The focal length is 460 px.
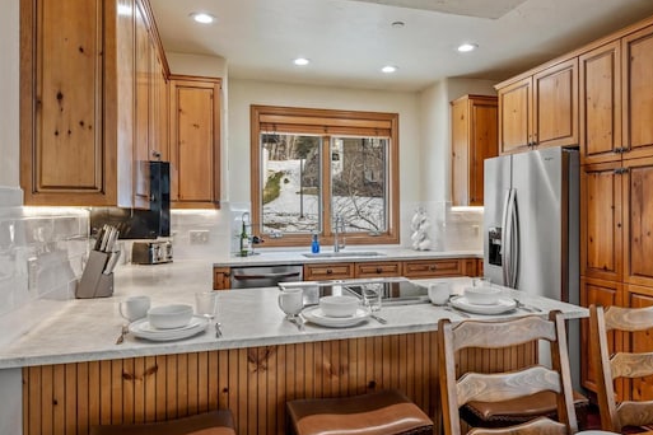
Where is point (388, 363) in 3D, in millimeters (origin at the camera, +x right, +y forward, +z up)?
(259, 1921, -601)

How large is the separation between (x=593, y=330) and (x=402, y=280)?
0.97 meters

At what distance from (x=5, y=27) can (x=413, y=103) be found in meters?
4.13

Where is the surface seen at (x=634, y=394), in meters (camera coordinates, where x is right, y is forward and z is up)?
(1.86, 2.74, -1.07)

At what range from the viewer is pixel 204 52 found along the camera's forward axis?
3838 millimetres

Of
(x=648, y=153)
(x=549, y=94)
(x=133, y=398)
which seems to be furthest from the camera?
(x=549, y=94)

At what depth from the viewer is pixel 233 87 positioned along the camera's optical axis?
4555mm

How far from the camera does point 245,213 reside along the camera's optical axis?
181 inches

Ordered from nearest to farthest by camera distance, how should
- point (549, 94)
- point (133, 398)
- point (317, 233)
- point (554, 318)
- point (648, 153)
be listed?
point (554, 318) < point (133, 398) < point (648, 153) < point (549, 94) < point (317, 233)

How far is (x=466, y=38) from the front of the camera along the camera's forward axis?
3.49 m

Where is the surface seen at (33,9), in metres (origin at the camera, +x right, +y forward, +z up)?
(-1.02, 1.65, 0.73)

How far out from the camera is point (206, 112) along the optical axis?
3.85 m

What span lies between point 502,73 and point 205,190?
2.98 meters

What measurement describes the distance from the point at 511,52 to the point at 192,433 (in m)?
3.66

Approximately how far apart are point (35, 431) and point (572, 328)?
2.97 meters

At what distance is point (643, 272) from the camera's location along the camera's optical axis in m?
2.63

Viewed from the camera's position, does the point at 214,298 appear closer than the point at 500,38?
Yes

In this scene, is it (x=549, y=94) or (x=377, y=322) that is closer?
(x=377, y=322)

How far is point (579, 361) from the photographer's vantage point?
121 inches

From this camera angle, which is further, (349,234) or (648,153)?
(349,234)

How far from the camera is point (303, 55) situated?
3848 millimetres

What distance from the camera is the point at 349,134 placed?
194 inches

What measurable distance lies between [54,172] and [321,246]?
3.35 m
